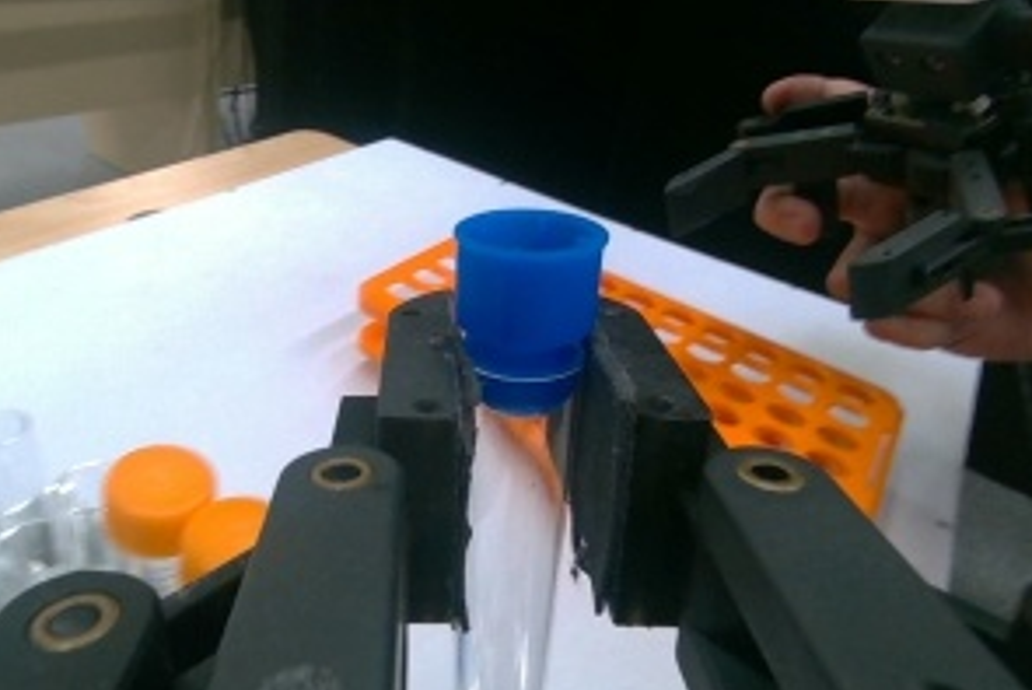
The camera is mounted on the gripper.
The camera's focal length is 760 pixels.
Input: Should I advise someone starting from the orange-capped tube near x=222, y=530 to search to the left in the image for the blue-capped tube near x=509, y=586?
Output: No.
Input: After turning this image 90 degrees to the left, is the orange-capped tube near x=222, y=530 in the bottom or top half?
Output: Bottom.
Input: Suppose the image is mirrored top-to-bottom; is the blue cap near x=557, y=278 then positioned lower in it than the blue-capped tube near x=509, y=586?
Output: Yes.
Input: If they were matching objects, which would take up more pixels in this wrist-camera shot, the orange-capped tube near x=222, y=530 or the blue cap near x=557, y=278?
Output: The blue cap.
